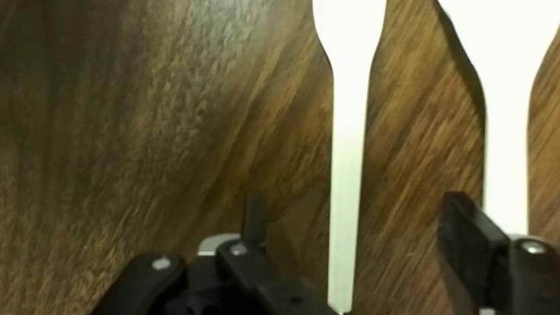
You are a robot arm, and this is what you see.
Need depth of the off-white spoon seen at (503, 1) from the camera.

16.0 centimeters

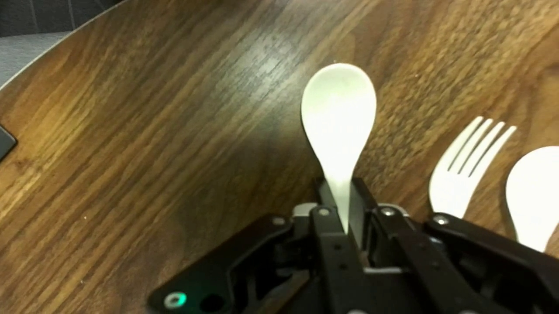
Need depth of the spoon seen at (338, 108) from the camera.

17.0 centimeters

